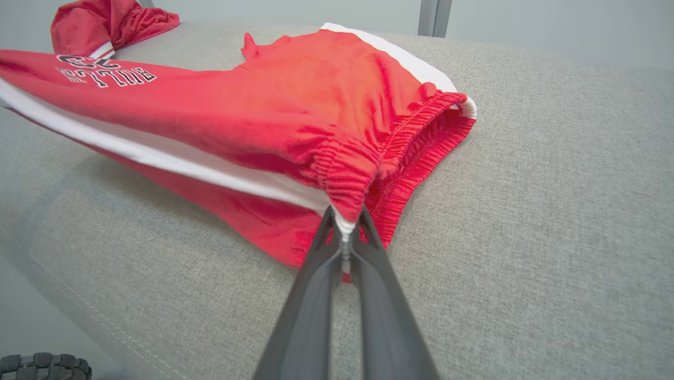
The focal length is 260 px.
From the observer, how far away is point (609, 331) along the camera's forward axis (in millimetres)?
119

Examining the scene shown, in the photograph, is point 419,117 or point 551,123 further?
point 551,123

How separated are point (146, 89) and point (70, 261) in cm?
14.8

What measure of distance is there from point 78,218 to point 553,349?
1.090ft

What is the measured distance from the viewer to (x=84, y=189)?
0.224 metres

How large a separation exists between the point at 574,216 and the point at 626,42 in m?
0.626

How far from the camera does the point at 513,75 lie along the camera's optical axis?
0.256 m

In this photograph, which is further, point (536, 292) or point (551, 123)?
point (551, 123)

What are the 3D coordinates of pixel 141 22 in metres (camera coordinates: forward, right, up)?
(0.444, -0.343, 0.294)

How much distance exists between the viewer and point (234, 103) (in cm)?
14.6

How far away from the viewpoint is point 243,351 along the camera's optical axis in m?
0.141

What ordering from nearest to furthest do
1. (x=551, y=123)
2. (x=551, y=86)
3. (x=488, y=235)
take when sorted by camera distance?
(x=488, y=235) < (x=551, y=123) < (x=551, y=86)

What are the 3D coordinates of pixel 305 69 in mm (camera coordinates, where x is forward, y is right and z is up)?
(263, -31, 121)

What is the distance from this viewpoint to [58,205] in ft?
0.726

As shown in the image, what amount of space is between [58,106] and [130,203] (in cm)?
8.4

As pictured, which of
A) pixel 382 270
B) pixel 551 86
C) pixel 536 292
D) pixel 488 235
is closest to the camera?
pixel 382 270

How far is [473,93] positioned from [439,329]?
0.204 m

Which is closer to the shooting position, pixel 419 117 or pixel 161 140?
pixel 161 140

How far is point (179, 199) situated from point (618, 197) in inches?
11.81

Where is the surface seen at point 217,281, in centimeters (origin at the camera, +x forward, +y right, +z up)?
(16.2, -7.4, -5.7)

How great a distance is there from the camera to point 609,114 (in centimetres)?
20.8

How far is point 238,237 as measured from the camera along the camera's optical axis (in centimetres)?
17.4

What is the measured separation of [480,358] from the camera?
0.122 m
